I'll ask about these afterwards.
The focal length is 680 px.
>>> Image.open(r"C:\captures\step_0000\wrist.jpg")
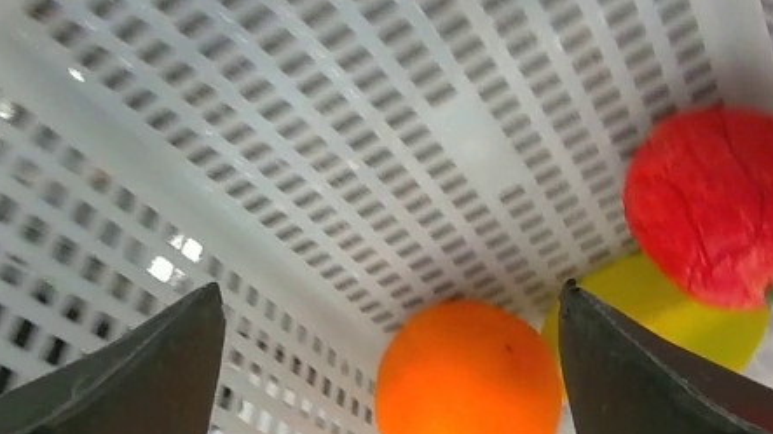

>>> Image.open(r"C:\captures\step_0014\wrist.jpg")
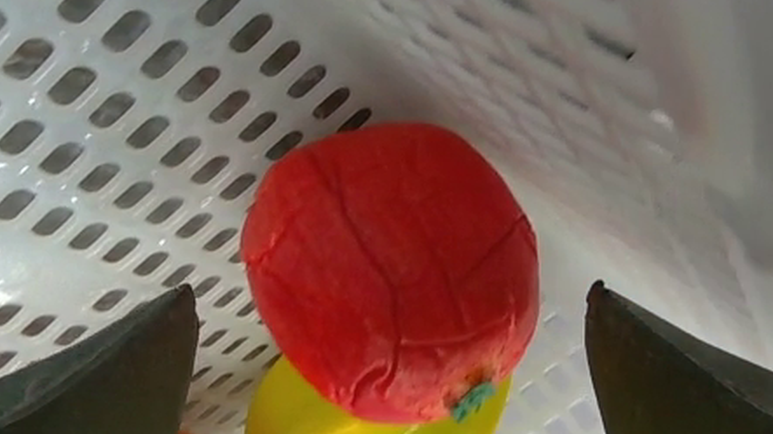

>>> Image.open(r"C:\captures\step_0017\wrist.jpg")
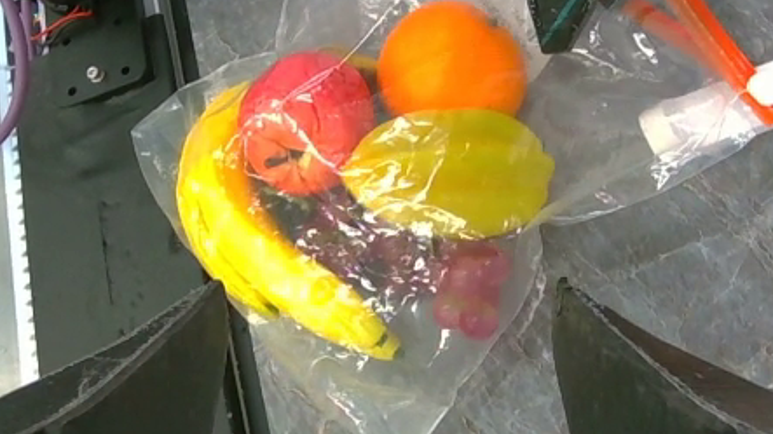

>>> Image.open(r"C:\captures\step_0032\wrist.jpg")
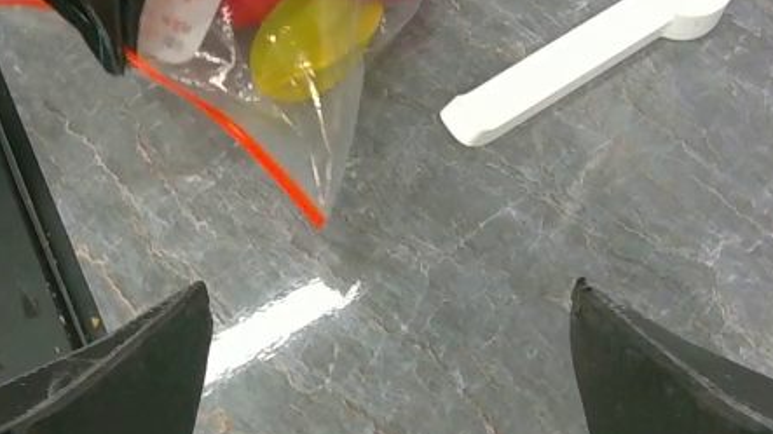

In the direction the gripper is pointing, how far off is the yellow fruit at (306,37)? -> 10.8 inches from the fingertips.
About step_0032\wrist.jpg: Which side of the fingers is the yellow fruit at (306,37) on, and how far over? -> It comes to 2.1 inches left.
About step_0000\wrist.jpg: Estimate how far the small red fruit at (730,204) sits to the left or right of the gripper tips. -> Probably 4.2 inches right.
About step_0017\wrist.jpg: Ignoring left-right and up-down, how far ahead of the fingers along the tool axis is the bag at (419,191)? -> It's 4.7 inches.
